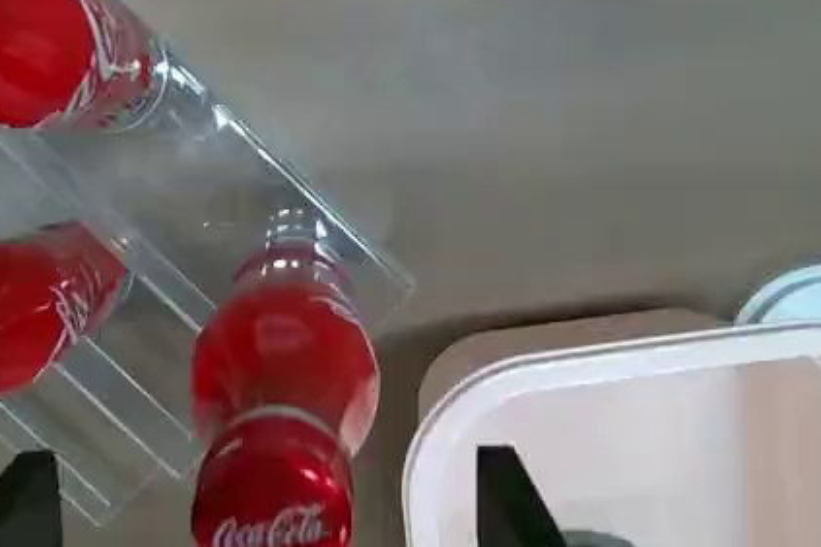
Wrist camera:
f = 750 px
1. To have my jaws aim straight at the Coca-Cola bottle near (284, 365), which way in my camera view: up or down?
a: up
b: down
a
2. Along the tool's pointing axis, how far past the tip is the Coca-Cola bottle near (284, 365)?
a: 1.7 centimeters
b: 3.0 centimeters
a
